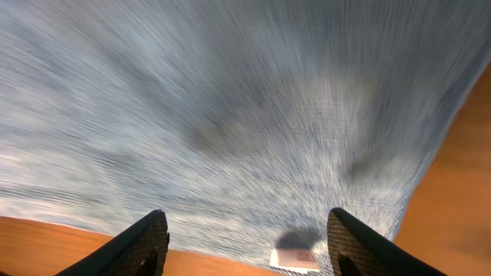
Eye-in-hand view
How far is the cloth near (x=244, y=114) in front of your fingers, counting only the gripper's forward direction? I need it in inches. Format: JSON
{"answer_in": 1.0}
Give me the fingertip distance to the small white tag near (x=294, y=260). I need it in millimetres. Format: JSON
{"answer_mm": 77}
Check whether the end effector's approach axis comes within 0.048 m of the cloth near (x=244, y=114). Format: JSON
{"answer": true}
